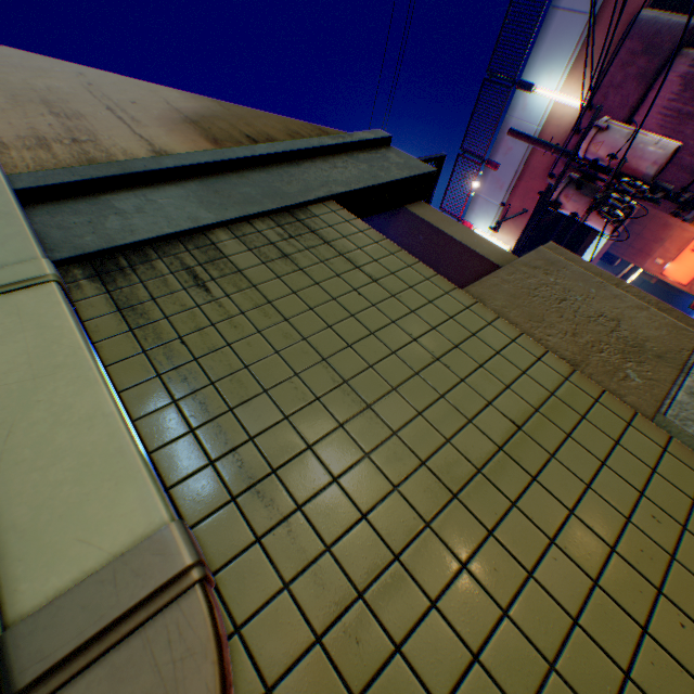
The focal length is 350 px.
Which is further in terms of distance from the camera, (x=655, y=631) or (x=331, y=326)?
(x=331, y=326)

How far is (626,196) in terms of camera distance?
7629 millimetres

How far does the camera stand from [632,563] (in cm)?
106

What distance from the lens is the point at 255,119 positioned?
332 cm

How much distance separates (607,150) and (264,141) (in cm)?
830

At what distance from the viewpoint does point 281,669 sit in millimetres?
797

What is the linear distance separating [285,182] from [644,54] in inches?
472

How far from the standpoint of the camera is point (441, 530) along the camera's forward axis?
1.05 metres

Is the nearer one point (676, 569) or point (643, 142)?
point (676, 569)

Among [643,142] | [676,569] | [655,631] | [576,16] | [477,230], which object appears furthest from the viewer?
[477,230]

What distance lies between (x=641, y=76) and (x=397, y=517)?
13251mm

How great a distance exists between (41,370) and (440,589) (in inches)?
48.8

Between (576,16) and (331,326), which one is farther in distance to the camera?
(576,16)

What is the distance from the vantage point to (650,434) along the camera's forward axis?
1404 millimetres

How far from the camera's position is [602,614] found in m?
0.96

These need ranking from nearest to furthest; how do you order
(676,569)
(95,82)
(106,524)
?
1. (106,524)
2. (676,569)
3. (95,82)

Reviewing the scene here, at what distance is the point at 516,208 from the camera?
530 inches

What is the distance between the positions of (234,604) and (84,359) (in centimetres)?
78

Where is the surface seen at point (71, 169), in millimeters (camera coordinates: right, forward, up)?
(-1573, 1978, 1010)

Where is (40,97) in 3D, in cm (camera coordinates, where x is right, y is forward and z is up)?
(-262, 296, 213)

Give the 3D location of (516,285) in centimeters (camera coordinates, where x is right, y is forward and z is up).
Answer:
(102, 209, 37)

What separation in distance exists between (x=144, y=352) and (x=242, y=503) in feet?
2.35

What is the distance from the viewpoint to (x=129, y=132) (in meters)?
2.71
